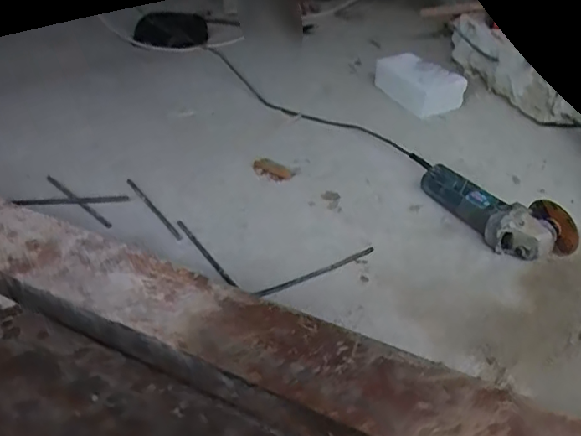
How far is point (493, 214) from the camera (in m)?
0.892
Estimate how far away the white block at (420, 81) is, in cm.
131.1
